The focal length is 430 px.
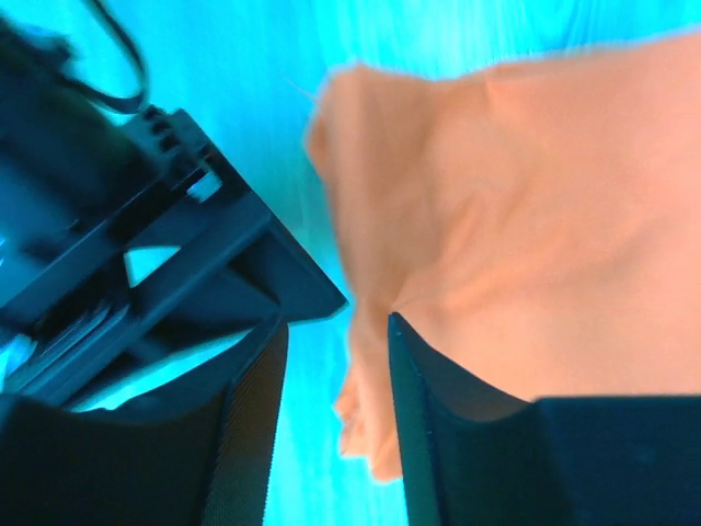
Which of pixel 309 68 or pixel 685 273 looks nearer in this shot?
pixel 685 273

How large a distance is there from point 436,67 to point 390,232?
3.72 inches

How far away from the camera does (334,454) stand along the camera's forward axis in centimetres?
28.4

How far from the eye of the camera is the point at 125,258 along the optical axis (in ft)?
0.51

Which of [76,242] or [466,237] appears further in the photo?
[466,237]

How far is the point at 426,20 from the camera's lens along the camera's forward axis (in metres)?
0.23

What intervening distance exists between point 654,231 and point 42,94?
0.838 feet

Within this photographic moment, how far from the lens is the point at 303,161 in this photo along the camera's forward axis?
268 mm

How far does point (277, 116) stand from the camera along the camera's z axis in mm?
271

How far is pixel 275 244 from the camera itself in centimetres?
16.3

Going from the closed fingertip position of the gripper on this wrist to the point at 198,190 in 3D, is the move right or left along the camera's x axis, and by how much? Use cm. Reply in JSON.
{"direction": "left", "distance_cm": 4.8}

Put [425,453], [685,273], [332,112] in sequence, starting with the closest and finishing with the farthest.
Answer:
[425,453]
[685,273]
[332,112]

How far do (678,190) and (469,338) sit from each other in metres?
0.12

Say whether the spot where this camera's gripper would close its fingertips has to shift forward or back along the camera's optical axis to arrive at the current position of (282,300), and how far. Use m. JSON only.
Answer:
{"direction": "forward", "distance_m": 0.035}

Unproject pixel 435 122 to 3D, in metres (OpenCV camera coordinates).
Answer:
(0.045, -0.082, 0.238)

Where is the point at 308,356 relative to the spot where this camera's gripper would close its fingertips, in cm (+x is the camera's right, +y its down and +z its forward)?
(-2.4, 4.1, 13.3)

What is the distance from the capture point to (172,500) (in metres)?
0.06

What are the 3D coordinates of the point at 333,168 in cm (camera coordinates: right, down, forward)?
(-1.2, -6.1, 26.1)

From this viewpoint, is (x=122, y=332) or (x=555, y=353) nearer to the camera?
(x=122, y=332)

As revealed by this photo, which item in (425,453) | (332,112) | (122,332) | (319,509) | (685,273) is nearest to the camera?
(425,453)

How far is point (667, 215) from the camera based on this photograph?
205 mm

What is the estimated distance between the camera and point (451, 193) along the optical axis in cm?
23.9

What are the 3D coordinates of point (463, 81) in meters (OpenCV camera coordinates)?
(0.059, -0.101, 0.230)

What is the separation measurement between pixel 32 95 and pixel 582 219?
0.762 ft

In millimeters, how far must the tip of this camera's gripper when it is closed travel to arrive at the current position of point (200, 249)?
54

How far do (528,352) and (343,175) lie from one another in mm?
147

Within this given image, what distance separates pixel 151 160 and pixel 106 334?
0.209 ft
